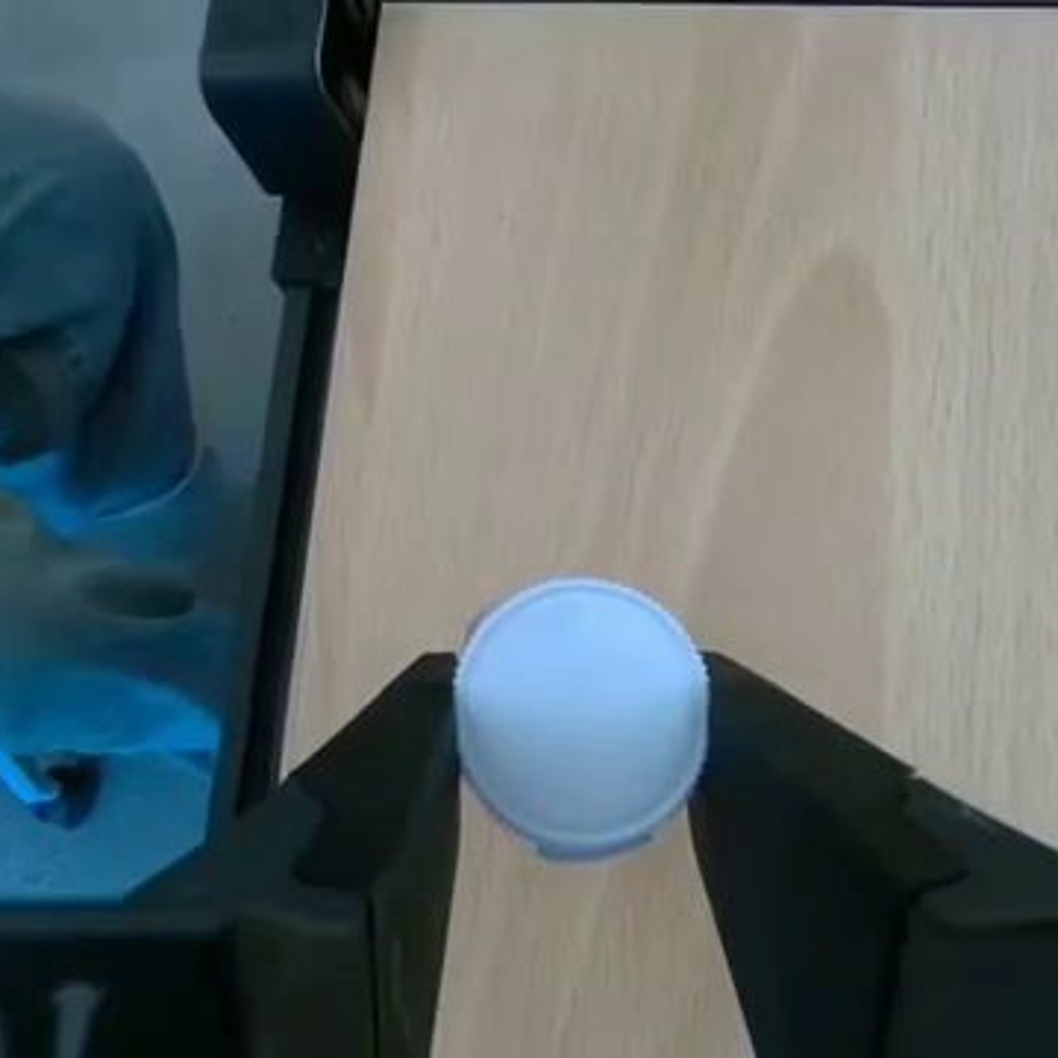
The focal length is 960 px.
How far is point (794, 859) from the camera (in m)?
0.078
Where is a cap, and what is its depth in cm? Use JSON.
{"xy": [580, 677], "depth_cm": 9.4}
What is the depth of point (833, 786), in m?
0.074
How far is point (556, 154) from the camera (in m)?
0.185
